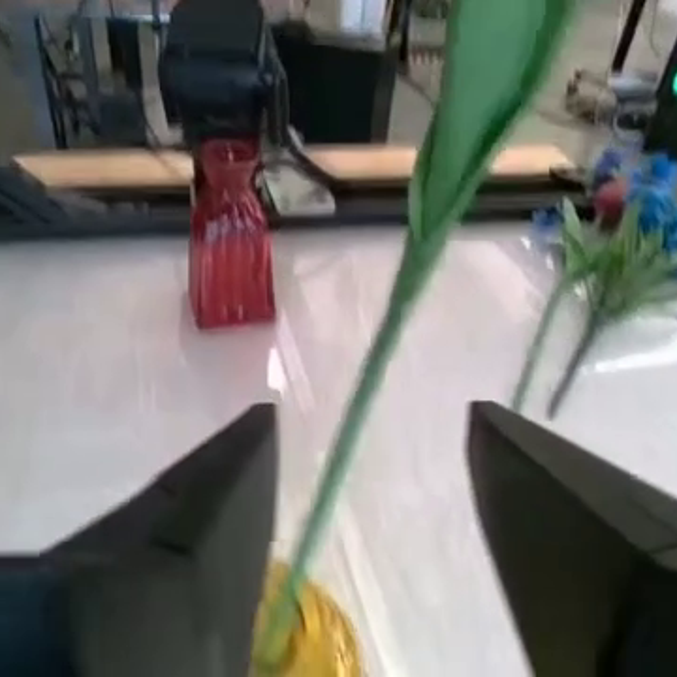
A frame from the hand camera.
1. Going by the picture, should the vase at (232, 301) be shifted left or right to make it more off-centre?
Left.
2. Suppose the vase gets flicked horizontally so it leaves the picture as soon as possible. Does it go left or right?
Left.
